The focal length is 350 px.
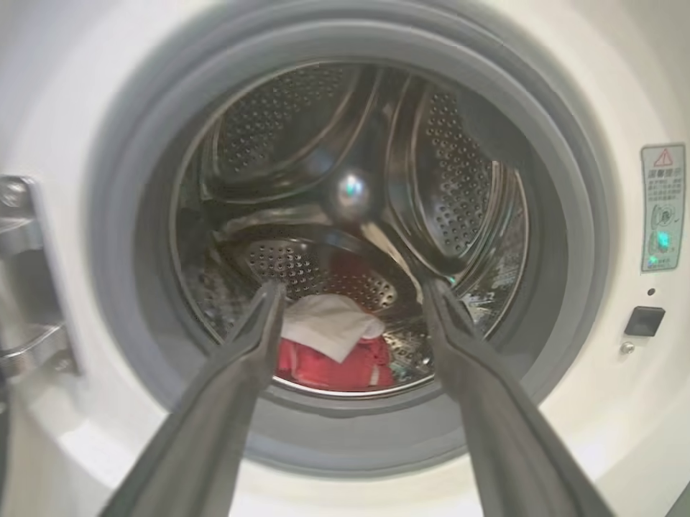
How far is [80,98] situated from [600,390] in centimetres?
38.1

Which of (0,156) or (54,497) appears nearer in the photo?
(0,156)

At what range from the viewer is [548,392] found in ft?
0.833

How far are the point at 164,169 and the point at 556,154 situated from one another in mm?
223

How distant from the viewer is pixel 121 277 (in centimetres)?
22.7

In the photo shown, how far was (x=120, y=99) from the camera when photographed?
0.183 metres

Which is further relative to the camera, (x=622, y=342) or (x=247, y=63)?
(x=622, y=342)

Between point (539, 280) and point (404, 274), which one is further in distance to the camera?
point (404, 274)

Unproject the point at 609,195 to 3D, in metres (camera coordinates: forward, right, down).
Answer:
(0.195, 0.153, -0.037)

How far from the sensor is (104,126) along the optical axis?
189 millimetres

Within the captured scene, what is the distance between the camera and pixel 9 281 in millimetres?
214

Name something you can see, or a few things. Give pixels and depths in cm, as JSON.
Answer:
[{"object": "grey rubber seal", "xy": [573, 215], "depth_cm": 19.8}, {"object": "clothes", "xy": [336, 355], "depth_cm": 38.9}, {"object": "chrome hinge", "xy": [20, 238], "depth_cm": 20.7}, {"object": "shiny perforated steel drum", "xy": [459, 187], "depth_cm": 53.1}]

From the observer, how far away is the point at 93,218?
211 mm

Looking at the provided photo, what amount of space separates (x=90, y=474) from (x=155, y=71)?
0.990ft

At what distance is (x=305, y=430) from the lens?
0.315m

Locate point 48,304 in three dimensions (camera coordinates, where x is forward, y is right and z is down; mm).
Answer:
(233, -191, 30)

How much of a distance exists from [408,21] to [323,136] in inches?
13.60

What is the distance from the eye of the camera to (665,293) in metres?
0.217
